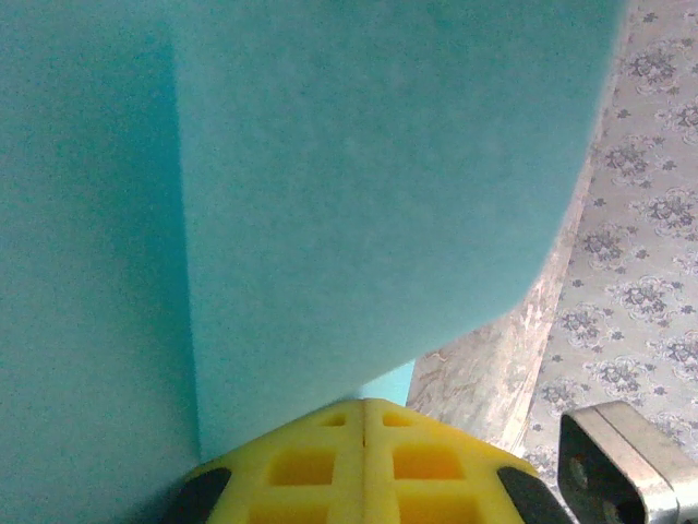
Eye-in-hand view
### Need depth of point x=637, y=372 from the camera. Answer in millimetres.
It's 576 millimetres away.

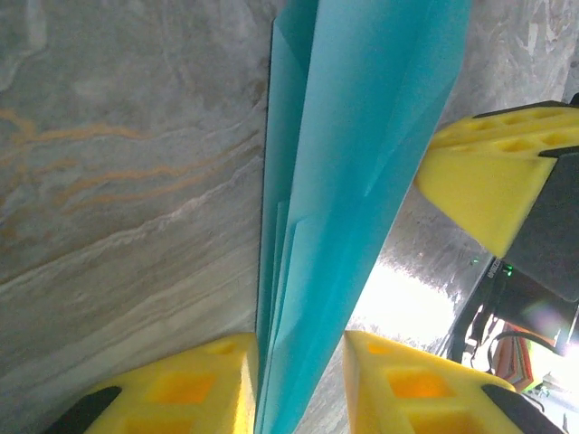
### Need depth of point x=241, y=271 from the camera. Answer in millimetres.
It's 90 millimetres away.

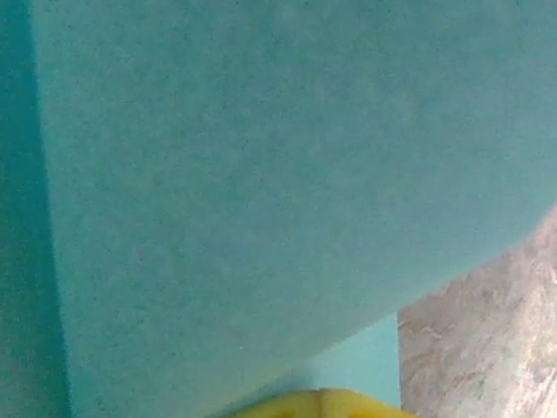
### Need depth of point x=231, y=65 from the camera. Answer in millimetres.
It's 61 millimetres away.

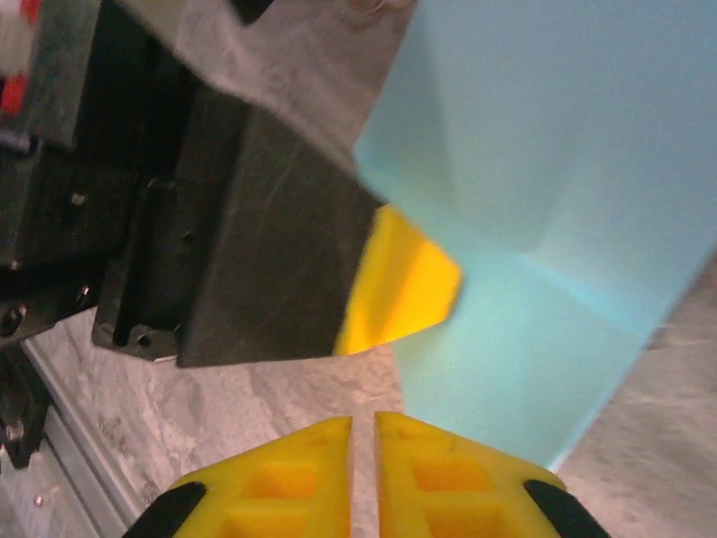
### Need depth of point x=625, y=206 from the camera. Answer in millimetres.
It's 102 millimetres away.

